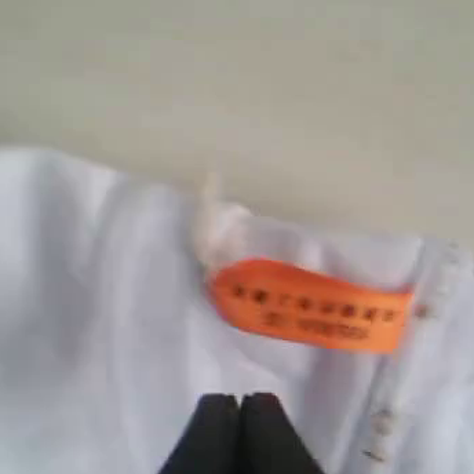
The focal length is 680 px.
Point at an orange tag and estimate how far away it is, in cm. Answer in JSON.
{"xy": [276, 299], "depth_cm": 17.9}
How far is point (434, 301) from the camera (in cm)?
19.7
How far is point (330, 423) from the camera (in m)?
0.20
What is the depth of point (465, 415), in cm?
19.8
